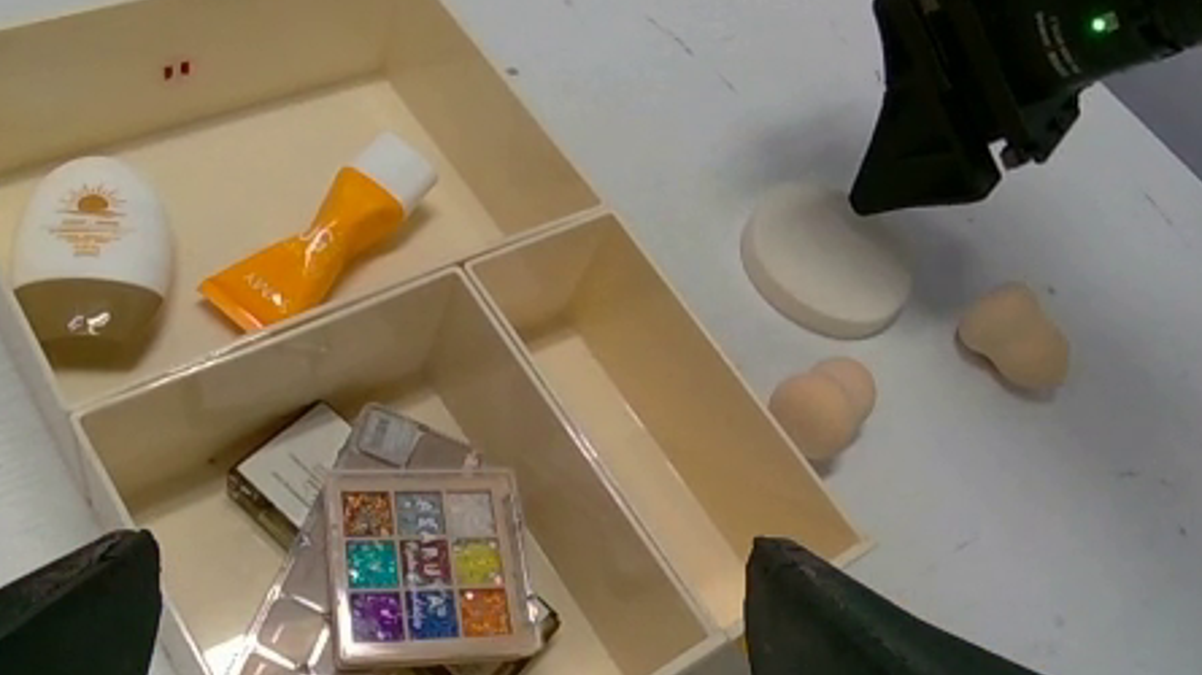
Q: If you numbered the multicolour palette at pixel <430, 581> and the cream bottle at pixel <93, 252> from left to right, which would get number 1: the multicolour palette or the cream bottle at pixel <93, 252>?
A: The cream bottle
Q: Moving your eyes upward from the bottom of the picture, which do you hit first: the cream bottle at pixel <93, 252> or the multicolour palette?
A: The multicolour palette
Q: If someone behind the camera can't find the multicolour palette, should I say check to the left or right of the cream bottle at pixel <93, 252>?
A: Right
